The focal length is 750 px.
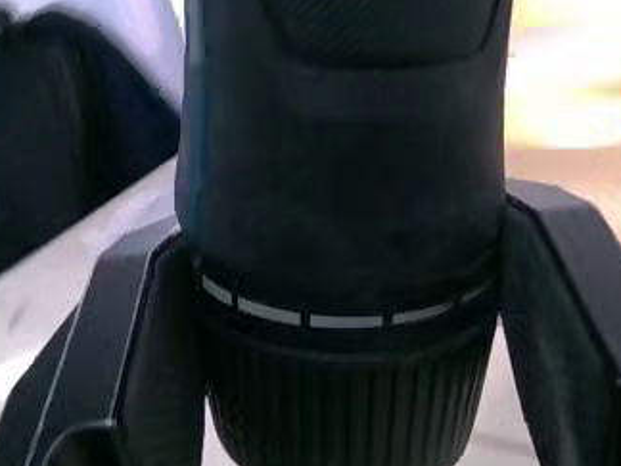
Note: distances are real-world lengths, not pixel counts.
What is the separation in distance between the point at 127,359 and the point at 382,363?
0.090 ft

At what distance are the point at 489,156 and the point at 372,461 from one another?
38 millimetres

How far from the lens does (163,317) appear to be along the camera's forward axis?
0.248 ft

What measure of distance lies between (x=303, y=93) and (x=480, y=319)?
1.29 inches

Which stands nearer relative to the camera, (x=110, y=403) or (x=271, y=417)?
(x=110, y=403)

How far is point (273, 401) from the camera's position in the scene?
8.5 cm

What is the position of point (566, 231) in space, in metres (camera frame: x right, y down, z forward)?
(0.026, 0.000, 0.078)

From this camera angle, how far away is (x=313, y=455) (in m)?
0.088

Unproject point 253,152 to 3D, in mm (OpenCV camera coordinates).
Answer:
(-6, -8, 73)

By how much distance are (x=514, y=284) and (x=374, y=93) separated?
0.092ft

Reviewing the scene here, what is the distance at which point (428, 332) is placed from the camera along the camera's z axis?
80mm

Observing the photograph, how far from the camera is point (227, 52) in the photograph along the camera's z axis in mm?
69

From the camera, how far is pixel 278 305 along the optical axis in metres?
0.079

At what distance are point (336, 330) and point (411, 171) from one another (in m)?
0.018

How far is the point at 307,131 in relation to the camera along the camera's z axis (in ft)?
0.234

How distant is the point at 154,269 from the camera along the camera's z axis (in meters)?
0.077

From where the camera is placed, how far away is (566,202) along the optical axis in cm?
8.4

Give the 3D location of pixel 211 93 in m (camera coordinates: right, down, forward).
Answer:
(-0.010, -0.014, 0.072)

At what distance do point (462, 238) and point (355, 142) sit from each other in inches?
0.64
